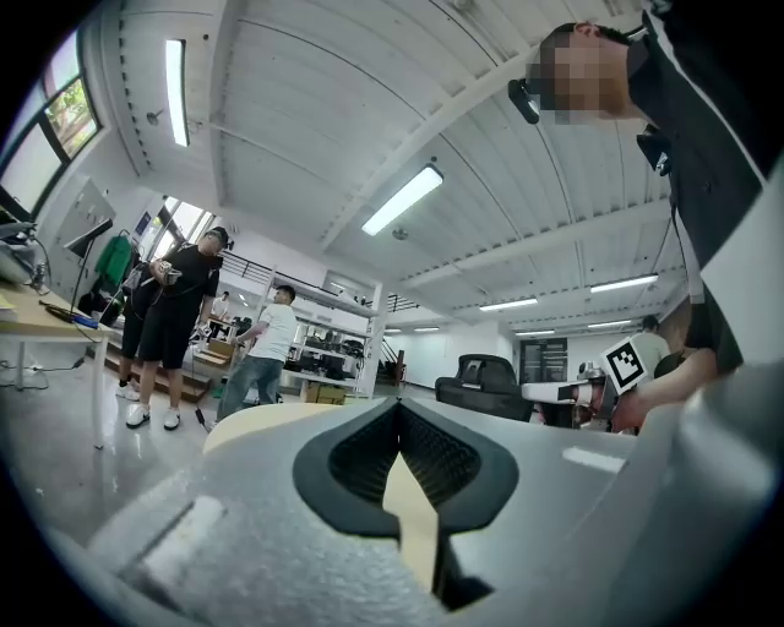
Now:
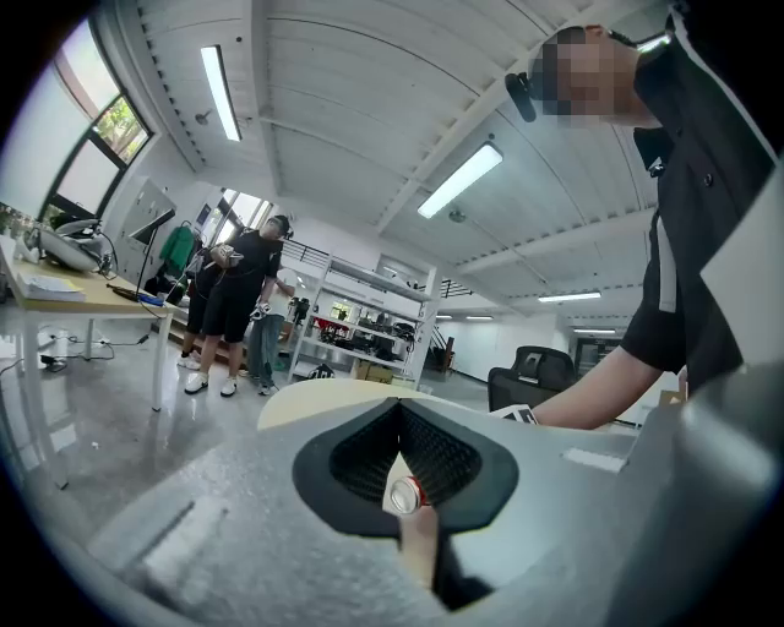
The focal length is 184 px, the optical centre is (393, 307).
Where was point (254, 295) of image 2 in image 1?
[192, 316]
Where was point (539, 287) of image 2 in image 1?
[480, 297]
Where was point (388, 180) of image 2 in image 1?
[334, 197]
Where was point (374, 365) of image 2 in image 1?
[324, 385]
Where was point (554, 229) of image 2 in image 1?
[491, 244]
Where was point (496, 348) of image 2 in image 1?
[445, 357]
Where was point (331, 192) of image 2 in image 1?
[276, 206]
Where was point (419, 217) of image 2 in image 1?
[364, 234]
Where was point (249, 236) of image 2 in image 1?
[188, 252]
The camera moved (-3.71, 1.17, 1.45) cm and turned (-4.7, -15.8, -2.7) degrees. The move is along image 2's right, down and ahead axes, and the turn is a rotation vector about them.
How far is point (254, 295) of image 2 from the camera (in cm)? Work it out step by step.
Same point in image 1: (192, 316)
Lens distortion: too large to triangulate
Depth ≈ 144.1 cm
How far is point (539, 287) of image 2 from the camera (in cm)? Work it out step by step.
Same point in image 1: (480, 297)
Lens distortion: too large to triangulate
Depth ≈ 336.6 cm
